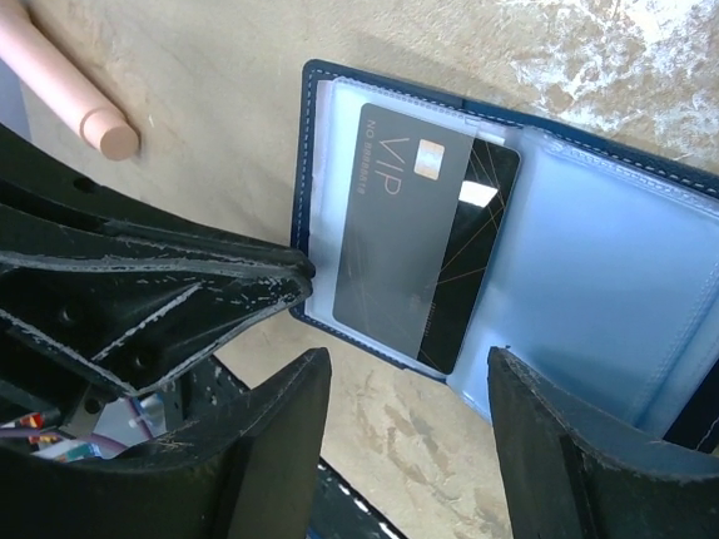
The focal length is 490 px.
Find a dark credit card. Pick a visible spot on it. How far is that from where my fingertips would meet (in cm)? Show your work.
Where the fingertips would meet: at (406, 359), depth ≈ 14.9 cm
Dark credit card: at (430, 186), depth ≈ 15.4 cm
Forward = object depth − fingertip depth = 15.4 − 14.9 = 0.5 cm
Right of the fingertips ≈ 0.7 cm
Down from the fingertips ≈ -5.3 cm
Total distance = √(forward² + right² + down²) = √(0.5² + 0.7² + (-5.3)²) = 5.4 cm
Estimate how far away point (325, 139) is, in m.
0.164
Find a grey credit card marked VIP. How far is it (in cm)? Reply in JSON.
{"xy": [410, 161], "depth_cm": 15.3}
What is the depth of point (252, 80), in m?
0.226
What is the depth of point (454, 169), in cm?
14.8
